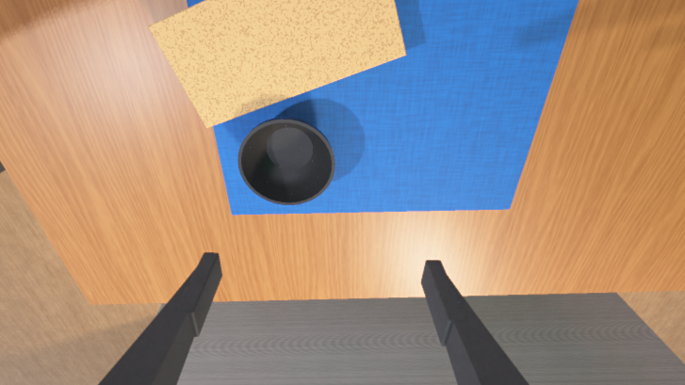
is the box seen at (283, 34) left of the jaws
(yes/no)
Yes.
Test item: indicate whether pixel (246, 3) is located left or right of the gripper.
From what I can see, left.
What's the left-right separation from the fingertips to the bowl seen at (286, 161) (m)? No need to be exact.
Close to 0.04 m left.
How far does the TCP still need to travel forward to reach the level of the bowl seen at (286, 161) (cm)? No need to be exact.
About 21 cm.
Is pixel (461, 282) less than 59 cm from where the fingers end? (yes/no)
Yes.
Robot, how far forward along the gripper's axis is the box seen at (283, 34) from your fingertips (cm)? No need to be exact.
About 18 cm, forward only.
